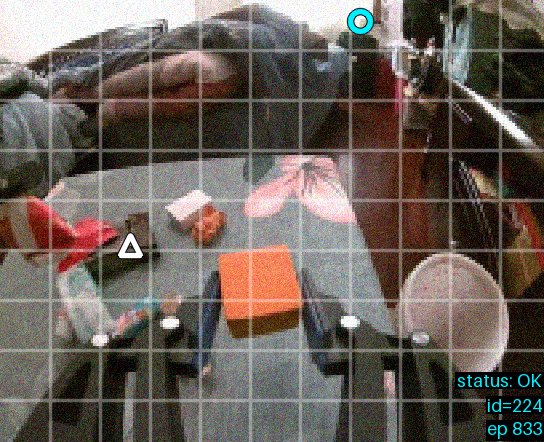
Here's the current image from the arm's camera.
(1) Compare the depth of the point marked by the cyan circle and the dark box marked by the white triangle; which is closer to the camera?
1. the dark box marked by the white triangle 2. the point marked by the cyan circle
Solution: 1
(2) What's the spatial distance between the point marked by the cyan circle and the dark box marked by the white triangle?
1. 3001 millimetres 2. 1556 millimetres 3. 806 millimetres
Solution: 1
